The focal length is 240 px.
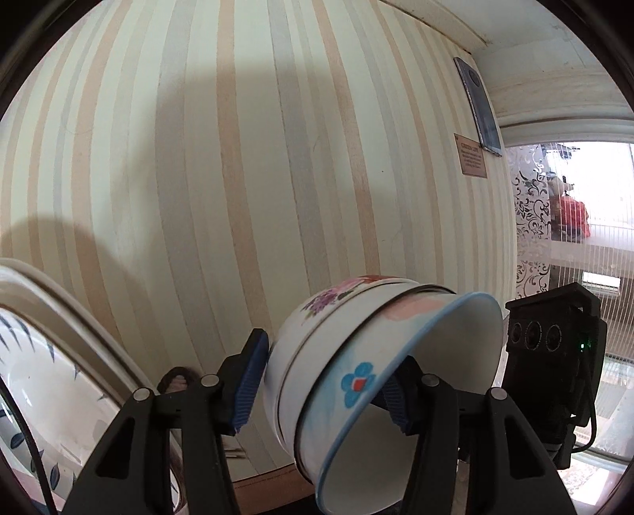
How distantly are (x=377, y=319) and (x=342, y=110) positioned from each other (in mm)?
150

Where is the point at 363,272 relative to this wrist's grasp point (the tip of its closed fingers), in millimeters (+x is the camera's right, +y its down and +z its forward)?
(33, -32, 41)

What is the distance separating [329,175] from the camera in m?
0.151

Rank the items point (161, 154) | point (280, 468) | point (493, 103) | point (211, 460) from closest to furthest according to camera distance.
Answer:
point (211, 460)
point (161, 154)
point (280, 468)
point (493, 103)

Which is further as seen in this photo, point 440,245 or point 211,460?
point 440,245

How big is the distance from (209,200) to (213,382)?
9.4cm

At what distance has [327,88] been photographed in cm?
14.1

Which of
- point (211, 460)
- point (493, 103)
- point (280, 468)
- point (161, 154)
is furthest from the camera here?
point (493, 103)

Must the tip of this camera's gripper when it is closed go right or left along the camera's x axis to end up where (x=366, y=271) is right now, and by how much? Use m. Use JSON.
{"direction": "right", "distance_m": 0.035}

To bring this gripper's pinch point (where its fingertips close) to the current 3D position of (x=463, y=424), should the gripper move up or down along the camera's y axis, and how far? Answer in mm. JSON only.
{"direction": "down", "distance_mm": 19}

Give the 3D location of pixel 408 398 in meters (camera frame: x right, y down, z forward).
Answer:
(0.031, 0.043, 0.070)

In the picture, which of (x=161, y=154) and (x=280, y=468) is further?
(x=280, y=468)

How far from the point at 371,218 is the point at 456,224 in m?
0.115

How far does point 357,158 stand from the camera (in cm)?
15.8

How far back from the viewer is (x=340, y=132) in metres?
0.150

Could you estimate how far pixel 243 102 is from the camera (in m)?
0.119

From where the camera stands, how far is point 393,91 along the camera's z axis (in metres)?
0.167

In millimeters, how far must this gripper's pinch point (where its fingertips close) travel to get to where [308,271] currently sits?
41

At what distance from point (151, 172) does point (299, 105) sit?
0.334 feet

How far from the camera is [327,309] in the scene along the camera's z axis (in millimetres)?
92

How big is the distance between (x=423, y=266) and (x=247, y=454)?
0.218 metres

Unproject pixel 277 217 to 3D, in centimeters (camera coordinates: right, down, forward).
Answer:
(-2.4, -3.0, 13.9)

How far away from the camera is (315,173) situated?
146 mm

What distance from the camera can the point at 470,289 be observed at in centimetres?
24.6

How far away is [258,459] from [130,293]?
0.530 feet

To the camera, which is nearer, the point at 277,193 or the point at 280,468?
the point at 277,193

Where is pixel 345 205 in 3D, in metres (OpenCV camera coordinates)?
(0.018, -0.043, 0.159)
